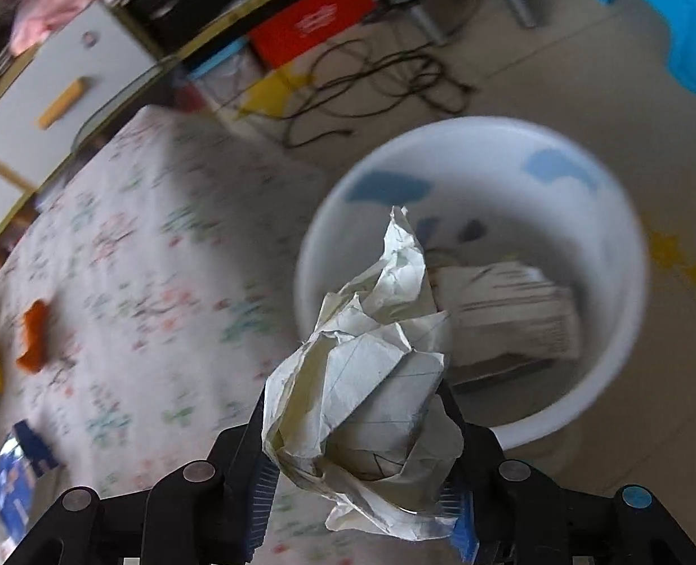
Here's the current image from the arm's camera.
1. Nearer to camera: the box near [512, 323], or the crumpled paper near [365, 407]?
The crumpled paper.
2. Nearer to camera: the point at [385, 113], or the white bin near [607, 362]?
The white bin near [607, 362].
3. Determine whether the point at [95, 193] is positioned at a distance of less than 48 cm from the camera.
Yes.
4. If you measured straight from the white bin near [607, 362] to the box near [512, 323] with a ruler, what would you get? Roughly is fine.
10 cm.
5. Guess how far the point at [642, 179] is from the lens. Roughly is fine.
41 cm.
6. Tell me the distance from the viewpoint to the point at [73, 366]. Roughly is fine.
27 cm.
